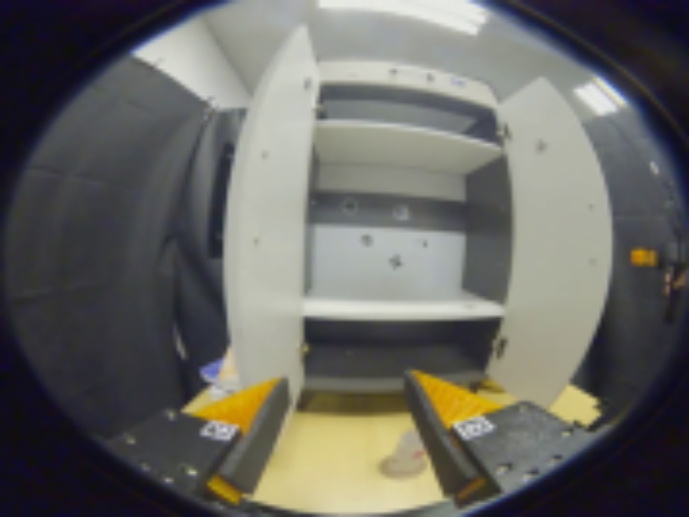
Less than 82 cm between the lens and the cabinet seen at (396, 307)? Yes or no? yes
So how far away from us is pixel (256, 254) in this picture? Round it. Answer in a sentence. Pixel (256, 254) appears at a camera distance of 22 cm.
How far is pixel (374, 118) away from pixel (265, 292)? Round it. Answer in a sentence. The Euclidean distance from pixel (374, 118) to pixel (265, 292) measures 74 cm.
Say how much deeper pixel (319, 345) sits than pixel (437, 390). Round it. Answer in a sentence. The distance from the camera to pixel (319, 345) exceeds that to pixel (437, 390) by 53 cm.
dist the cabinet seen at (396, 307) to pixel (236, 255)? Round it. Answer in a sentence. From the cabinet seen at (396, 307) to pixel (236, 255) it is 39 cm.
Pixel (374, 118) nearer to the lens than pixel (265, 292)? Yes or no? no
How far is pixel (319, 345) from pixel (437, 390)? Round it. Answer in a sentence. The direct distance between pixel (319, 345) and pixel (437, 390) works out to 59 cm.
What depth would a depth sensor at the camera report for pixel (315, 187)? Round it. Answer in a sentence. Pixel (315, 187) appears at a camera distance of 67 cm.
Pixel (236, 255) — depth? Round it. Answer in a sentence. The distance from the camera to pixel (236, 255) is 18 cm.
